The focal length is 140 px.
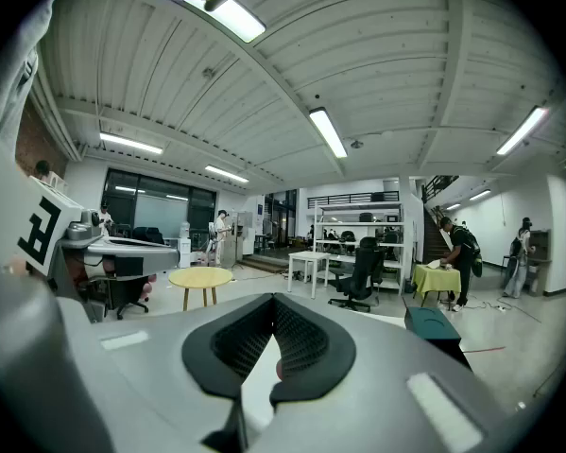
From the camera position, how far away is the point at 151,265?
115 millimetres

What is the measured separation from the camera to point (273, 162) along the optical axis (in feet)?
11.063

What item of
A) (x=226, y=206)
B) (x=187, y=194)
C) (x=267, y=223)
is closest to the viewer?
(x=187, y=194)

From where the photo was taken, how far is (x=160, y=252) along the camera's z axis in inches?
4.93

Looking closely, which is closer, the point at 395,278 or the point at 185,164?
the point at 395,278

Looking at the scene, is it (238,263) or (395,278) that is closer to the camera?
(395,278)

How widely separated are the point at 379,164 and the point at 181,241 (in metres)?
5.595

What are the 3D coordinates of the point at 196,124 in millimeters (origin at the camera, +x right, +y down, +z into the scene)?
(-1459, -1746, 1869)

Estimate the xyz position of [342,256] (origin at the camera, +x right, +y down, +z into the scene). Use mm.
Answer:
(1483, 750, 3383)

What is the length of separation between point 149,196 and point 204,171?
186.7cm

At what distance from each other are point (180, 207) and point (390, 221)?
581.0cm

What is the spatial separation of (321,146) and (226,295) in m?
3.179

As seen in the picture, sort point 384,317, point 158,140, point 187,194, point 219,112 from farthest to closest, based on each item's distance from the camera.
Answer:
point 187,194 > point 158,140 > point 219,112 > point 384,317

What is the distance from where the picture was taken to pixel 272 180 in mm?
4235

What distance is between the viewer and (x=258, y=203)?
19.215ft

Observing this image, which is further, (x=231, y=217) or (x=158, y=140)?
(x=231, y=217)

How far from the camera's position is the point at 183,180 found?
376.8cm

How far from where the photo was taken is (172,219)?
379.6 cm

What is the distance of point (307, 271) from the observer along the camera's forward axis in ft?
11.039

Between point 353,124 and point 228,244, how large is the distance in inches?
172.91

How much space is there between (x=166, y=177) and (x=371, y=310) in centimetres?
587.3

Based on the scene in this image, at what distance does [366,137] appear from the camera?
2.137m

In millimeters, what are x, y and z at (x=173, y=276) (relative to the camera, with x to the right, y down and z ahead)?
(-985, 457, 1048)
